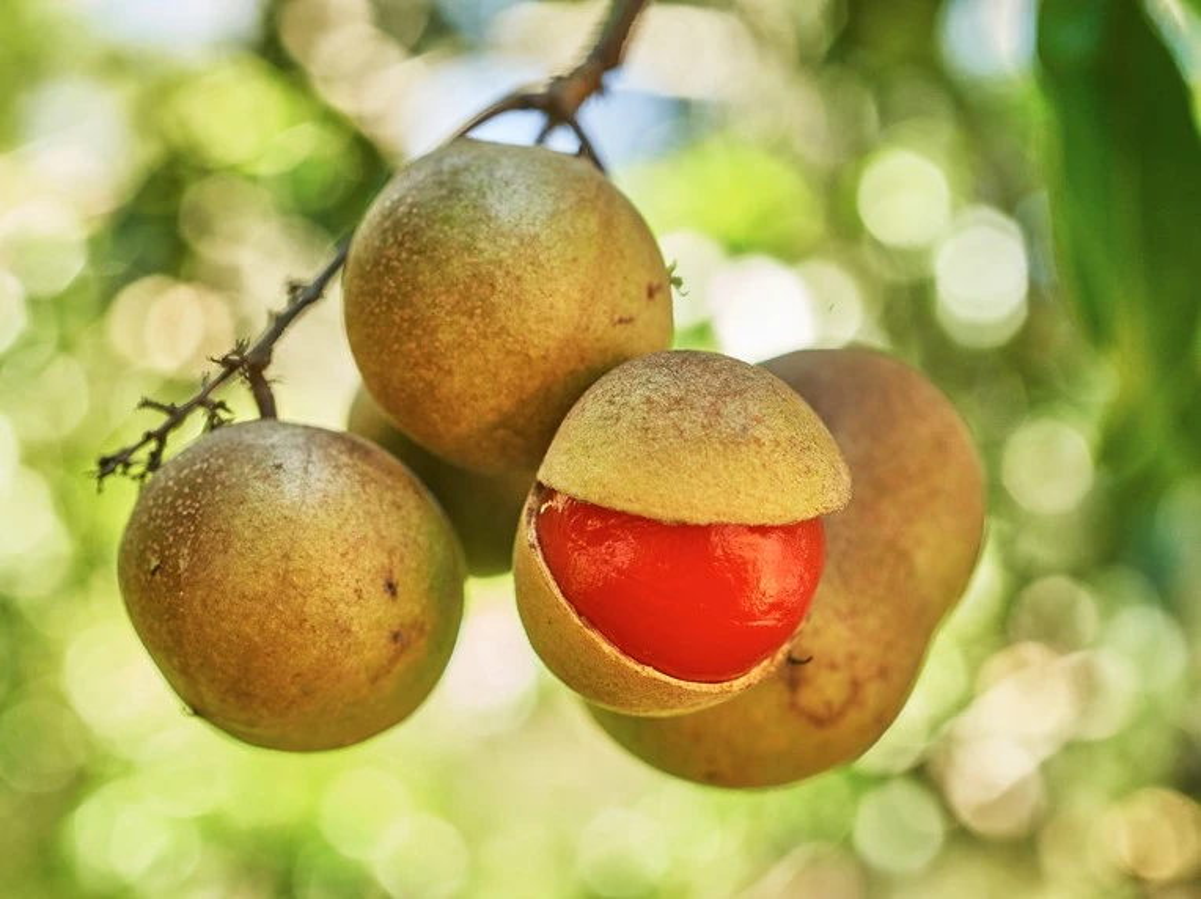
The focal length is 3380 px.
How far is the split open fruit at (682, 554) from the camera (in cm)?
26.0
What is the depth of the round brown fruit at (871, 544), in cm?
29.3
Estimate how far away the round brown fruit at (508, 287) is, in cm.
27.3
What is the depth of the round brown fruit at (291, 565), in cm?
27.1
